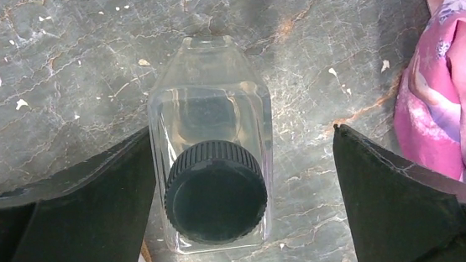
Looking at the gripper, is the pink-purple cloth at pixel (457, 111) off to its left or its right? Right
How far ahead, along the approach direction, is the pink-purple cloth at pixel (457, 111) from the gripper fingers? Approx. 6.0 cm
